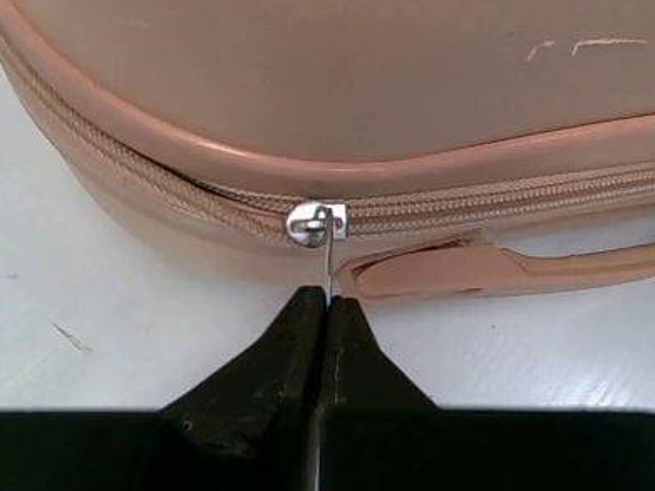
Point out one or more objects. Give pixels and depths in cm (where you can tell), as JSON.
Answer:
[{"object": "silver zipper slider", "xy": [315, 225], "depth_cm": 15.0}, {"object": "moulded pink side handle", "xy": [622, 257]}, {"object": "tan zipper track", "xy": [119, 165], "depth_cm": 15.1}]

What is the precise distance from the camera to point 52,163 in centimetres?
26.2

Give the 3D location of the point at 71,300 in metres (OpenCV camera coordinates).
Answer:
(-0.097, 0.021, 0.249)

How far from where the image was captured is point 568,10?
113 mm

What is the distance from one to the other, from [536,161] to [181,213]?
0.276 ft

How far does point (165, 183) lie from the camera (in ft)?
0.493

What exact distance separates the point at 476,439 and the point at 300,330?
0.086 metres

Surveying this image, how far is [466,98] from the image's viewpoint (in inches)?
5.08

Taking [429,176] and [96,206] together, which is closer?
[429,176]

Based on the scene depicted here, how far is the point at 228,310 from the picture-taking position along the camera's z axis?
26.0cm

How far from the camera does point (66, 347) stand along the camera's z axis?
0.802 ft

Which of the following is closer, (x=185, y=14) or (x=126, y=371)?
(x=185, y=14)

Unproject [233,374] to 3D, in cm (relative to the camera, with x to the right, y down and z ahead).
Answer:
(-1.4, 1.9, 9.6)

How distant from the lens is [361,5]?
10.7cm

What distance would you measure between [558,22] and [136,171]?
95 mm

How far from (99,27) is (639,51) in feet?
0.344

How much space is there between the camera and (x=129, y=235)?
0.855 ft
